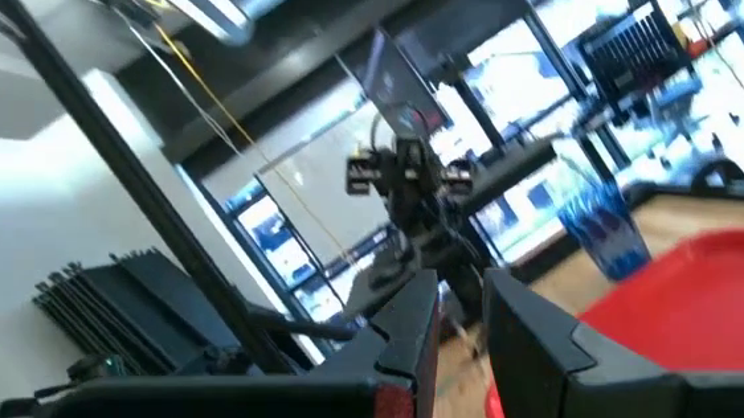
Query: Current distance from fingertips to the tray located at (728, 306)?
A) 42 cm
B) 20 cm
Result: A) 42 cm
